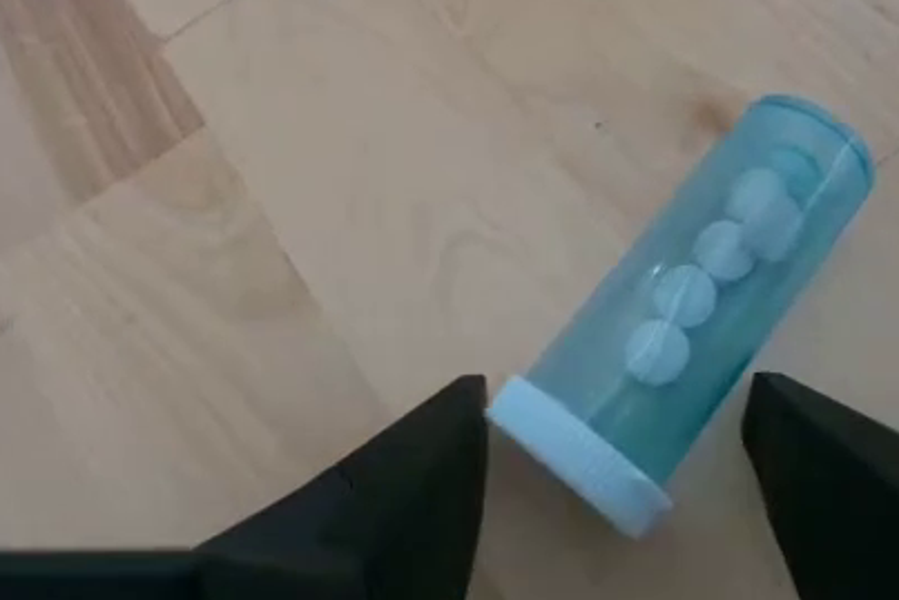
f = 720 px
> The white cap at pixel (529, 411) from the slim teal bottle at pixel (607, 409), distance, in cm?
1.0 cm
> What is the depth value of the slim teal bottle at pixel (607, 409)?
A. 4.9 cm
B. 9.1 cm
B.
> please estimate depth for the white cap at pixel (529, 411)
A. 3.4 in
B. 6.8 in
A.
